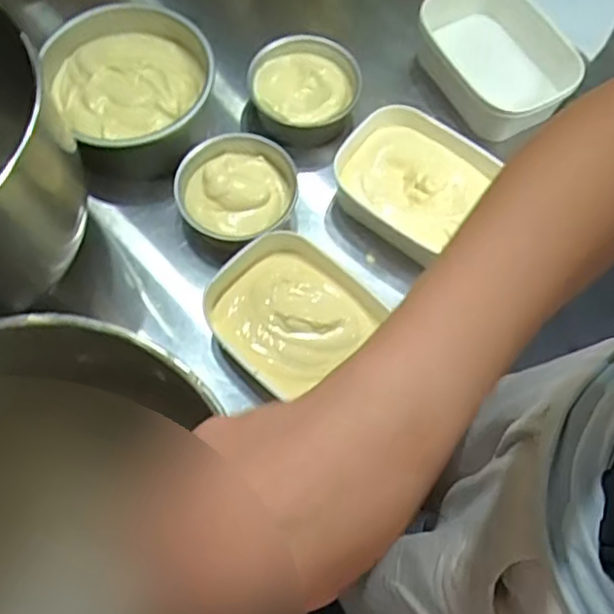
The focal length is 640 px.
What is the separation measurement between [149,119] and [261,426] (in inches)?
17.80

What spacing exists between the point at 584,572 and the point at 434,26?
56.5cm

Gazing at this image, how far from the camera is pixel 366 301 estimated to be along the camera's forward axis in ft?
1.783

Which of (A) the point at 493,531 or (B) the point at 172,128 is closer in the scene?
(A) the point at 493,531

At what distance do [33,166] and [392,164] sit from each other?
32.1cm

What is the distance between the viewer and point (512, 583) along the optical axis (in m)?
0.426

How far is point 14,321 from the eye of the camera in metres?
0.342

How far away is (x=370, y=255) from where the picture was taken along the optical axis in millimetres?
612

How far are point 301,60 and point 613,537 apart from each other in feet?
1.727

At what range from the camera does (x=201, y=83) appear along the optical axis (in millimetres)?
623

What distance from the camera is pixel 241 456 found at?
226 mm

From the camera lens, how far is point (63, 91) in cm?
62.3

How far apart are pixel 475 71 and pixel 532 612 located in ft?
2.029

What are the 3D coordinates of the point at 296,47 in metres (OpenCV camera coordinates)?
(-0.011, -0.272, 0.666)

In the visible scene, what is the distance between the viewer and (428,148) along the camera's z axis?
62.2cm

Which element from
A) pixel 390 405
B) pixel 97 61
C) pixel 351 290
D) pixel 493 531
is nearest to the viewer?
pixel 390 405

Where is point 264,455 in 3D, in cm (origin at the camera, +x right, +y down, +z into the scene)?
(-1.5, 5.1, 22.1)

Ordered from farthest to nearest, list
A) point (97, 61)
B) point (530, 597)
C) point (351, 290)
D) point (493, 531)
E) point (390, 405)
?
point (97, 61) > point (351, 290) > point (493, 531) > point (530, 597) > point (390, 405)

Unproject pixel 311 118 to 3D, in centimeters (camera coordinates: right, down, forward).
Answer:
(0.4, -18.5, 62.4)

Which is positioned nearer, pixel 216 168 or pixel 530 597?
pixel 530 597

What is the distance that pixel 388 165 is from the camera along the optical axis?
611mm

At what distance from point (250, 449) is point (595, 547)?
0.244 m
